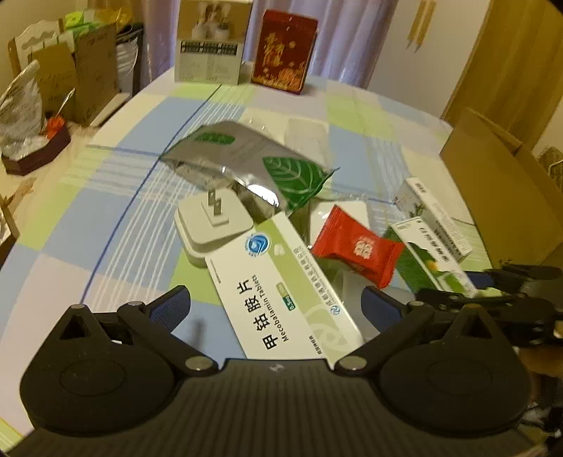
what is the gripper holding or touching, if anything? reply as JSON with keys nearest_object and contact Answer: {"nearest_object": "white box with green pattern", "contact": "unclear"}
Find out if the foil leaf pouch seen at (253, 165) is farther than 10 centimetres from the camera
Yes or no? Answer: yes
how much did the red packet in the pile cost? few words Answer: Can't tell from the photo.
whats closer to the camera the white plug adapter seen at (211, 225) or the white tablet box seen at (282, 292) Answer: the white tablet box
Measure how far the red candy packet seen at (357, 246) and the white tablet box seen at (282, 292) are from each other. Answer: approx. 7.2 centimetres
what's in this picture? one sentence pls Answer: A black gripper reaches in over a table with a striped cloth, where small boxes, packets and a white rounded-square item are piled up, with more boxes behind.
